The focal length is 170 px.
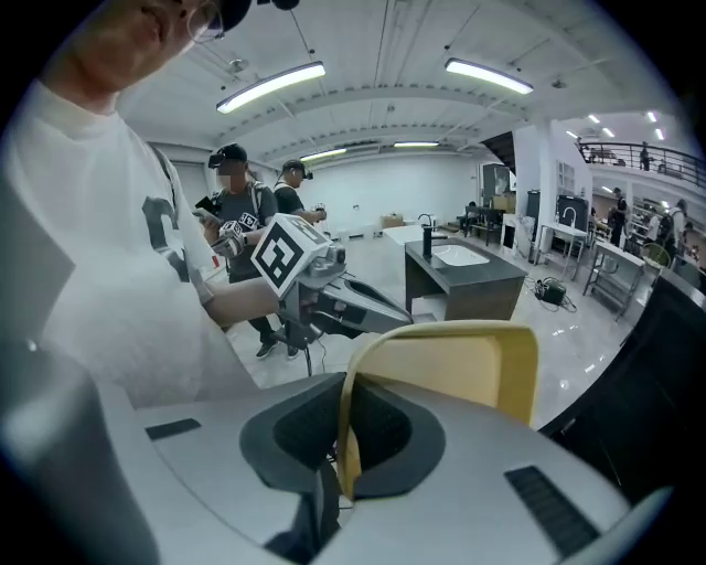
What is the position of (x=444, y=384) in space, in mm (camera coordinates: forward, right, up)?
(117, 78, -80)

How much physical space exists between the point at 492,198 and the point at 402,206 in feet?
8.40

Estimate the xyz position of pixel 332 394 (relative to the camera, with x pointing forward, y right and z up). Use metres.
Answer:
(0.089, -0.010, -0.063)

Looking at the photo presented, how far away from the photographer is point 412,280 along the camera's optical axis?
4.947ft

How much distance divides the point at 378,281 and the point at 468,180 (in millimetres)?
5038

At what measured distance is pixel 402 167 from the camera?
4.23 metres

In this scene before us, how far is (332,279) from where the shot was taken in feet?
0.62

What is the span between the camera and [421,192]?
4.52 meters

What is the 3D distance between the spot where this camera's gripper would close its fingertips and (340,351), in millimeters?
1424

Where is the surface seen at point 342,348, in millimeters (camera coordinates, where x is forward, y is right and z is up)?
(1462, -71, -546)

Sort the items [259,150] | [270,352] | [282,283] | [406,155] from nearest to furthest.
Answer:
[282,283], [270,352], [259,150], [406,155]

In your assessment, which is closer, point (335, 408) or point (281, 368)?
point (335, 408)

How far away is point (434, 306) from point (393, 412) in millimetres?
1563

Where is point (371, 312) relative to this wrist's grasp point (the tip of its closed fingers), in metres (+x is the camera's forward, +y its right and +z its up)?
(0.058, 0.028, 0.028)

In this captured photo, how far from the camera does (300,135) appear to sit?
273.3 centimetres

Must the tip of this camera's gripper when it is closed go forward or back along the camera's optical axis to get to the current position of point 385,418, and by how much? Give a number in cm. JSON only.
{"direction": "back", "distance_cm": 3.7}

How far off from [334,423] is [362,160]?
18.462ft

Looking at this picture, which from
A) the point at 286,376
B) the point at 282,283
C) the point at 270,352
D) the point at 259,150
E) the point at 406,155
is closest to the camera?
the point at 282,283

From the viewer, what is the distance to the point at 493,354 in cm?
11.7

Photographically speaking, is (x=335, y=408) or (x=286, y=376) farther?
(x=286, y=376)

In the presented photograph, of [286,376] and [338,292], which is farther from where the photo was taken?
[286,376]

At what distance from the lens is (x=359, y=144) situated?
350.6 cm

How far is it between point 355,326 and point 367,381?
3.12 inches

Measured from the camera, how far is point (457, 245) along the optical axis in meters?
1.14

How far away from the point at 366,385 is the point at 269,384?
58.67 inches

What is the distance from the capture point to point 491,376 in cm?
11.6

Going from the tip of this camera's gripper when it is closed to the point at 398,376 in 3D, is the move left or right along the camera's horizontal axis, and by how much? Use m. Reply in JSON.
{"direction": "right", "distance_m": 0.044}
